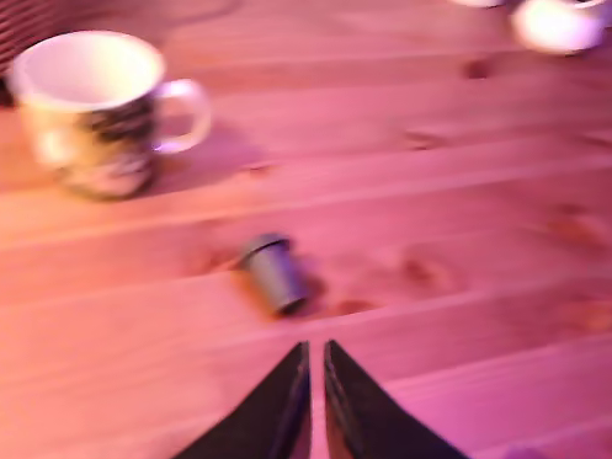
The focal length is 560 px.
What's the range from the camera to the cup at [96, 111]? 11.9 in
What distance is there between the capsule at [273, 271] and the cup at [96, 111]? 5.1 in
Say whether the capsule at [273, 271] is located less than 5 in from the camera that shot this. no
